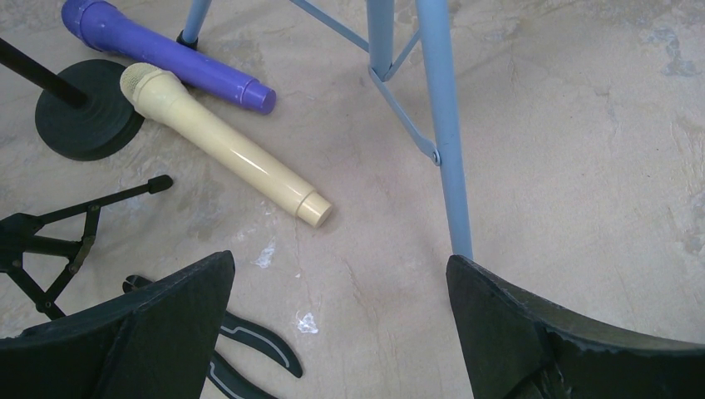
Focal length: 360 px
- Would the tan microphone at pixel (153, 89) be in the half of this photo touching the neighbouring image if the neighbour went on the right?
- no
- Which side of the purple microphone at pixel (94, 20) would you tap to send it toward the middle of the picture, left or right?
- left
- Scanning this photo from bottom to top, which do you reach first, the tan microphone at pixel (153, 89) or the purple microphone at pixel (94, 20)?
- the tan microphone
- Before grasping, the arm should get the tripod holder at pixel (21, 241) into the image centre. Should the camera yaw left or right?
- left
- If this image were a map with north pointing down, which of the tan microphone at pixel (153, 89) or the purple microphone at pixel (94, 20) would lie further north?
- the tan microphone
